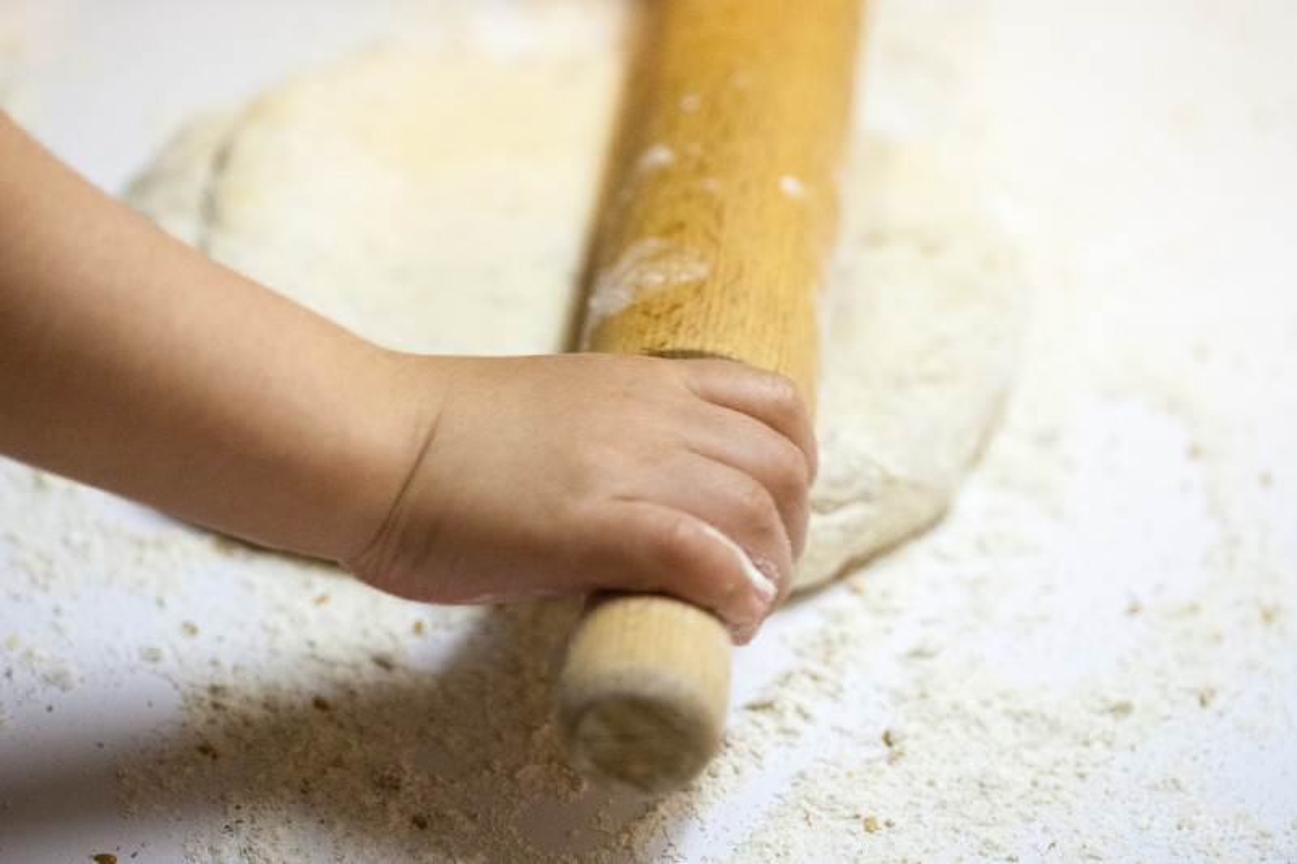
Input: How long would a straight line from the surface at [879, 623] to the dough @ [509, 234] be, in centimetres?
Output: 12.2 centimetres
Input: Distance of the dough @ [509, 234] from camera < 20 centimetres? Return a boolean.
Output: False
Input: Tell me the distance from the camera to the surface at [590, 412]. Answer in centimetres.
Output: 27.6 centimetres
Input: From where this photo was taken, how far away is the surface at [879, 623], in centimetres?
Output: 34.2 centimetres
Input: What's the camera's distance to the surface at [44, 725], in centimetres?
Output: 31.0 centimetres
